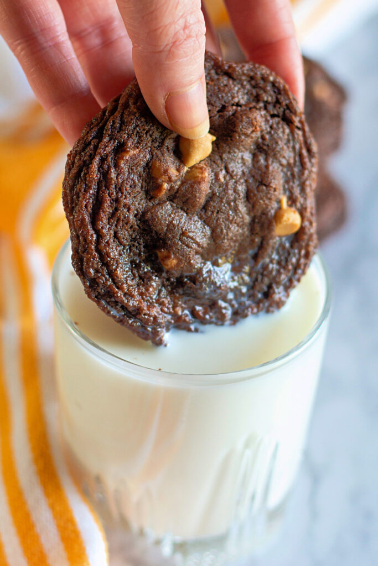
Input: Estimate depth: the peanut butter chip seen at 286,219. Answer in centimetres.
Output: About 25.5 centimetres
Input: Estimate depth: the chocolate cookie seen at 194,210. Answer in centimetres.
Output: About 24.6 centimetres
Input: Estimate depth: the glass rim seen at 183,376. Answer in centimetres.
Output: About 24.1 centimetres
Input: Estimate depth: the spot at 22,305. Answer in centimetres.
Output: About 37.2 centimetres
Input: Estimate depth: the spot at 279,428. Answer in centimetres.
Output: About 27.2 centimetres
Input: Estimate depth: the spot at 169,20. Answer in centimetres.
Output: About 21.0 centimetres
